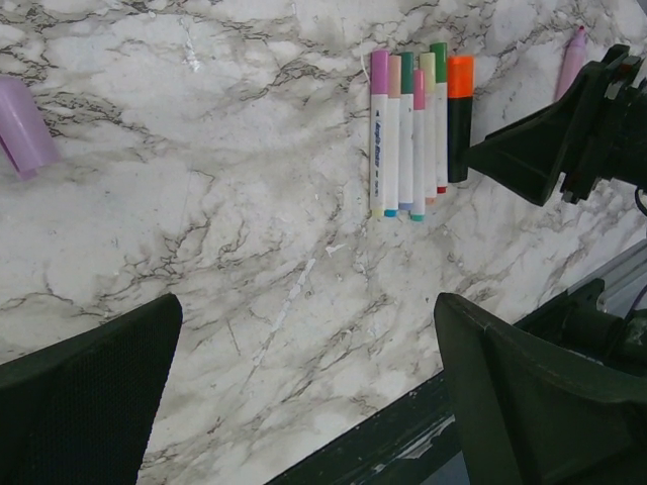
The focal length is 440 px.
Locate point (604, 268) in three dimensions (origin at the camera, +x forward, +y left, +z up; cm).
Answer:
(64.2, -41.8, -3.8)

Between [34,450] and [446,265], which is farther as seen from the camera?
[446,265]

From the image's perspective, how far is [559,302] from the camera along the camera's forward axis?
22.67 inches

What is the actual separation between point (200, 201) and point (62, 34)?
10.9cm

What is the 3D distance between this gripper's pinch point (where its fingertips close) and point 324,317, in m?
0.21

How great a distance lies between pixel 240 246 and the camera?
0.969ft

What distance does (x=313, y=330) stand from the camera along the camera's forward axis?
1.141 ft

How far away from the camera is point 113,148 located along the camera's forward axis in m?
0.24

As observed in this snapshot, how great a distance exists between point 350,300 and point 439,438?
0.769ft

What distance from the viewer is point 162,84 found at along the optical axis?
247 mm

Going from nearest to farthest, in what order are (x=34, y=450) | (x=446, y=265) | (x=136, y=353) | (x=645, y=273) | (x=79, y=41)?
1. (x=34, y=450)
2. (x=136, y=353)
3. (x=79, y=41)
4. (x=446, y=265)
5. (x=645, y=273)

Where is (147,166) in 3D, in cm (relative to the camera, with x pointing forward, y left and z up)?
(25.1, 10.1, 4.4)

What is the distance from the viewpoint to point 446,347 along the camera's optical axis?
0.447 ft

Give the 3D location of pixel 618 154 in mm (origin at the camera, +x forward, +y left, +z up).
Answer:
(289, -198, 59)

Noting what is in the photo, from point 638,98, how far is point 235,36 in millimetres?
262

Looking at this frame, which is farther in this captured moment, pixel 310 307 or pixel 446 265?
pixel 446 265

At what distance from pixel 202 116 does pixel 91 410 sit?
0.676ft

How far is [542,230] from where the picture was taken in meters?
0.52

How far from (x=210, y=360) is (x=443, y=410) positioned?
29.3 cm

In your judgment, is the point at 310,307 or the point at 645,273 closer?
the point at 310,307

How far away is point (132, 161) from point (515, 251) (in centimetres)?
40.9

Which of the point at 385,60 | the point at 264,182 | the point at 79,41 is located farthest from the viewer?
the point at 385,60

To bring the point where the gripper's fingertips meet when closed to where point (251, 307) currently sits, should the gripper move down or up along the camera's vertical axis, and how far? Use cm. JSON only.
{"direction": "down", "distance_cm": 2.6}

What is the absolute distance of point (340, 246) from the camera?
1.132 ft

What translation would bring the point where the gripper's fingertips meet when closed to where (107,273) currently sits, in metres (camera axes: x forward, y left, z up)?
(0.102, 0.118, 0.003)

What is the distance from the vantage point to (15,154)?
201 millimetres

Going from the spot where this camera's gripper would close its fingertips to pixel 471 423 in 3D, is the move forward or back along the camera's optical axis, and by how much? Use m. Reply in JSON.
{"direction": "back", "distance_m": 0.036}
